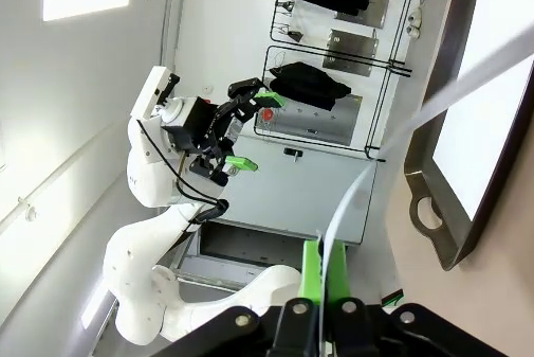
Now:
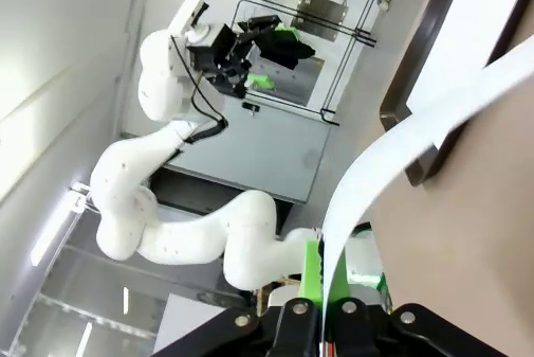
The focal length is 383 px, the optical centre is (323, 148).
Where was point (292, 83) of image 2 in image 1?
[332, 123]
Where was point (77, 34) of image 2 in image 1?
[106, 98]
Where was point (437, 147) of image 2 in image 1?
[470, 215]
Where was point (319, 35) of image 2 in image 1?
[353, 72]
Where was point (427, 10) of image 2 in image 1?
[444, 37]
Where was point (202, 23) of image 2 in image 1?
[174, 99]
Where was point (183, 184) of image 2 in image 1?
[234, 236]
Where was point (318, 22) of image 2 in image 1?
[350, 59]
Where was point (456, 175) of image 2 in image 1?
[494, 253]
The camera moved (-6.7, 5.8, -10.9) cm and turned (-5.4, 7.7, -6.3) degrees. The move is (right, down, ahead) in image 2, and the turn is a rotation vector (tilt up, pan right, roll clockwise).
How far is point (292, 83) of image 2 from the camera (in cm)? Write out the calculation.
Match in image 1: (332, 123)
Lens distortion: small
Without the rotation = (332, 123) rotated by (5.4, -7.7, 6.3) degrees = (285, 85)
Disparity in x = 285 - 292 = -7 px, too small to triangulate
Depth by eye ~ 467.9 cm
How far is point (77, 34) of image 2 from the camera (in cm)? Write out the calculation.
Match in image 1: (106, 98)
Lens distortion: too large to triangulate
Depth by eye ~ 263.1 cm
